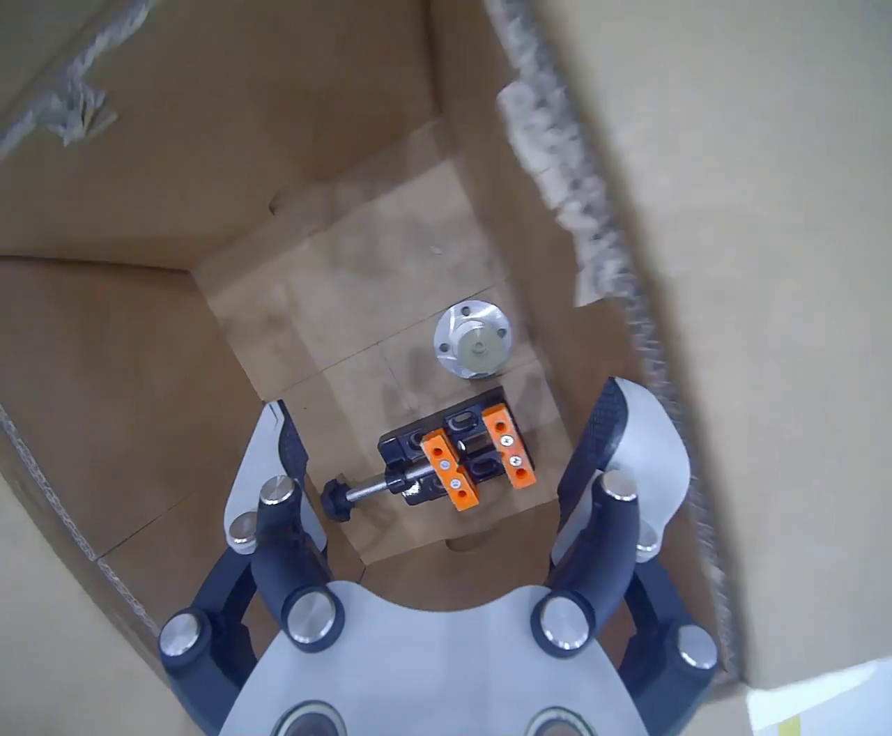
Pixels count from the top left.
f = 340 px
[request] open gripper how much for the round metal flange?
[reply] ~0.057 m.
[request] From the camera, how far is the round metal flange?
[reply] ~0.242 m.
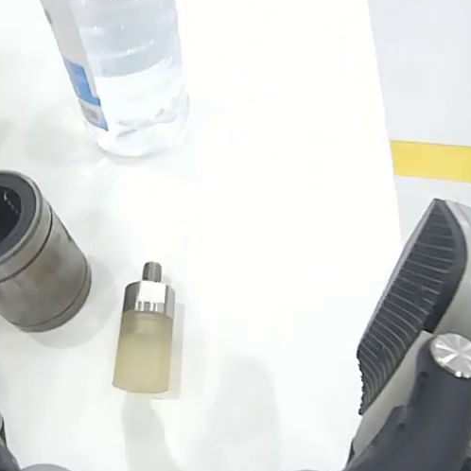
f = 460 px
[request] open gripper how much for the plug?
[reply] ~0.024 m.
[request] From the camera, how far is the plug?
[reply] ~0.207 m.
